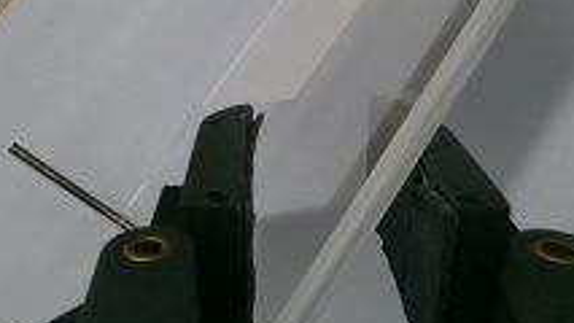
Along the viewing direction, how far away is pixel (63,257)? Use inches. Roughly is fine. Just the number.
12
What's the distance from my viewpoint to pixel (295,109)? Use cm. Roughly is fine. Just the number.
30
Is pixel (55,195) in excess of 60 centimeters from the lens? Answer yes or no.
no
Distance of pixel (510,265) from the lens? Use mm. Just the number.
74
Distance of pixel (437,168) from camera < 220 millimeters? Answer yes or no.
yes
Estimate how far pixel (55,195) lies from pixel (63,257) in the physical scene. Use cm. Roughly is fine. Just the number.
4
